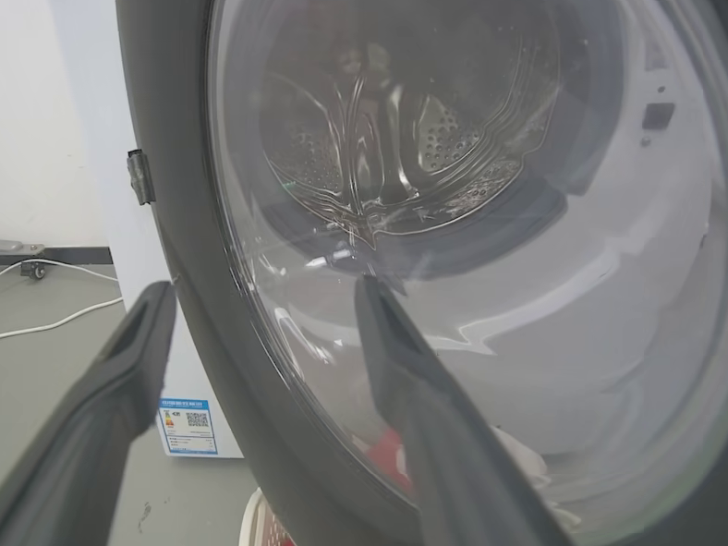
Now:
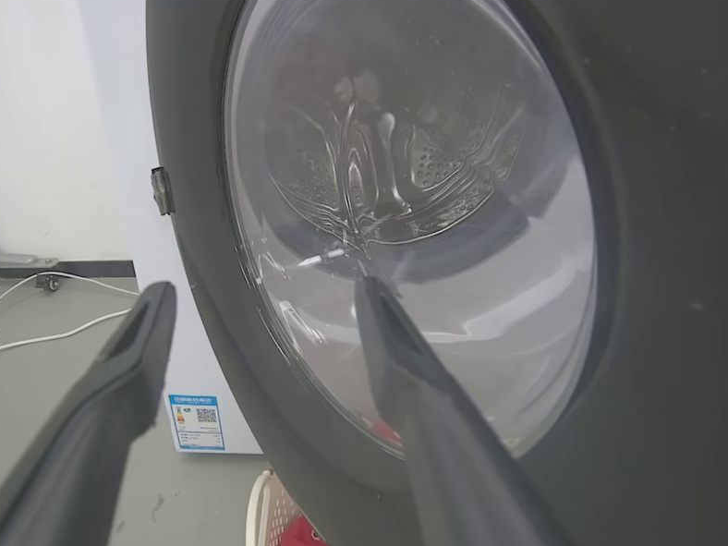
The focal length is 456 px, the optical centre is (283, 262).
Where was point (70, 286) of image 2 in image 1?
[57, 274]
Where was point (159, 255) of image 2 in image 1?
[140, 249]
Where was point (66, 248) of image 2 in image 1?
[52, 234]
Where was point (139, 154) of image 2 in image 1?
[115, 133]
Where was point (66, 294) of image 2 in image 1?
[52, 282]
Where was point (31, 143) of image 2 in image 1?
[12, 123]
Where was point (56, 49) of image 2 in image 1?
[36, 20]
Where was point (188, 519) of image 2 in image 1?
[178, 529]
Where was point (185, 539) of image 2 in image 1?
out of view
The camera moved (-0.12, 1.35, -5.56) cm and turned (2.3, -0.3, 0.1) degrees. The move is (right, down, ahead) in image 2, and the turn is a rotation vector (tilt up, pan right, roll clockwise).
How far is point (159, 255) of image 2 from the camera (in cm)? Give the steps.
Same point in image 1: (140, 249)
Lens distortion: small
Without the rotation = (140, 249) rotated by (-2.3, 0.3, -0.1) degrees = (143, 268)
Shift in x = 143 - 159 = -16 px
Pixels from centre = 143 - 283 = -140 px
Depth = (focal length * move right - pixels from centre * move ahead) / shift = (456 * (-0.12) - (-140) * (-5.56)) / (-16) = (-54.72 - 778.4) / (-16) = -833.12 / (-16) = 52.1 cm
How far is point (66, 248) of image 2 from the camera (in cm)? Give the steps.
Same point in image 1: (52, 234)
Lens distortion: small
Without the rotation = (52, 234) rotated by (-2.3, 0.3, -0.1) degrees = (55, 253)
Shift in x = 55 - 66 = -11 px
Pixels from centre = 55 - 283 = -228 px
Depth = (focal length * move right - pixels from centre * move ahead) / shift = (456 * (-0.12) - (-228) * (-5.56)) / (-11) = (-54.72 - 1267.68) / (-11) = -1322.4 / (-11) = 120.2 cm
